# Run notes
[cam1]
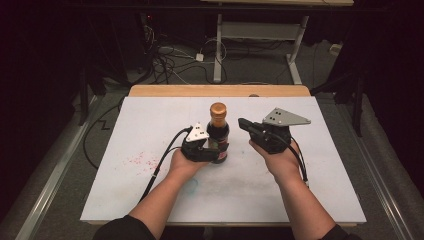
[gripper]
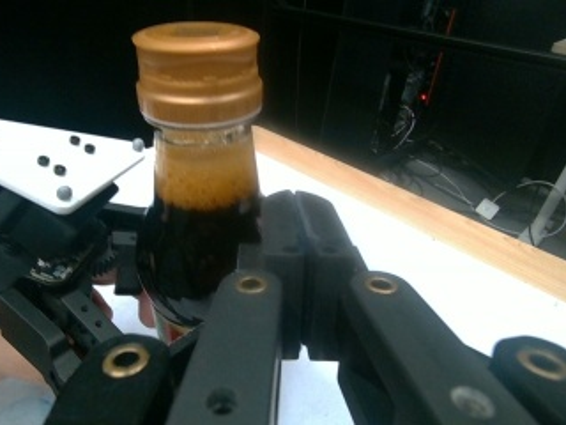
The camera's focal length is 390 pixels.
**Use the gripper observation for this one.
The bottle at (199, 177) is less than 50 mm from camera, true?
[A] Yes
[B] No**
B

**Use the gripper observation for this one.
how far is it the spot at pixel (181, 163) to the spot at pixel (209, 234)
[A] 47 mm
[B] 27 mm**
B

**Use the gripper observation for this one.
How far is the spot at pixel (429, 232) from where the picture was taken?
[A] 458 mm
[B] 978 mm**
A

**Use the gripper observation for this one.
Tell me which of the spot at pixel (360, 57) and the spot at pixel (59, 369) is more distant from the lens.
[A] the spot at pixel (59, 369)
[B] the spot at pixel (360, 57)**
B

